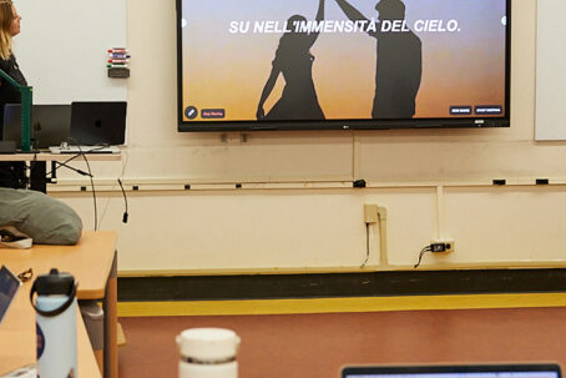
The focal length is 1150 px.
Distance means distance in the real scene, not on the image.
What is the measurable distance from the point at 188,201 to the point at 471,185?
1.76m

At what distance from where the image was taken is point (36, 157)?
16.9ft

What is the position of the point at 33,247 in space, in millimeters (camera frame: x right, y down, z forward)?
(-1056, 247, 4782)

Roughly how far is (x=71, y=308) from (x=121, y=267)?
4.78 m

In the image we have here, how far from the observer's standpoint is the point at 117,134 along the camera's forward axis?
5.38m

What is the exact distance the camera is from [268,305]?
6.86 m

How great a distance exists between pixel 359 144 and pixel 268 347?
5.95ft

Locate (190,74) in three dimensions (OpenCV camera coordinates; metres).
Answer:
(-0.55, -0.68, 6.79)

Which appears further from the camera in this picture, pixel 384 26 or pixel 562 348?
pixel 384 26

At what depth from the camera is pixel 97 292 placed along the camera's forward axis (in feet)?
12.6

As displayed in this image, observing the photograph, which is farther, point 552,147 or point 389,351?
point 552,147

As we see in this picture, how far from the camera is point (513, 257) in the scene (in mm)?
7369

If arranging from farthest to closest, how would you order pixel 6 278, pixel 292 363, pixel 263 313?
1. pixel 263 313
2. pixel 292 363
3. pixel 6 278

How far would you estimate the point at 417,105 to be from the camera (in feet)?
23.2

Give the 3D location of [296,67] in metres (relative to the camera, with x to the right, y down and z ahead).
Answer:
(0.07, -0.72, 6.90)

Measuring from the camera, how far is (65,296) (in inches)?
86.0

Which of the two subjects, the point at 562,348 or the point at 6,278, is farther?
the point at 562,348

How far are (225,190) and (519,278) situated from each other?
6.40 feet

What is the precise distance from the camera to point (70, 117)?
535 cm

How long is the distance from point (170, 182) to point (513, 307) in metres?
2.17

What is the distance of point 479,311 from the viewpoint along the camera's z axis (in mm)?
6773

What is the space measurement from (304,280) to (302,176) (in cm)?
64

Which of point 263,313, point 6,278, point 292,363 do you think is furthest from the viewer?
point 263,313
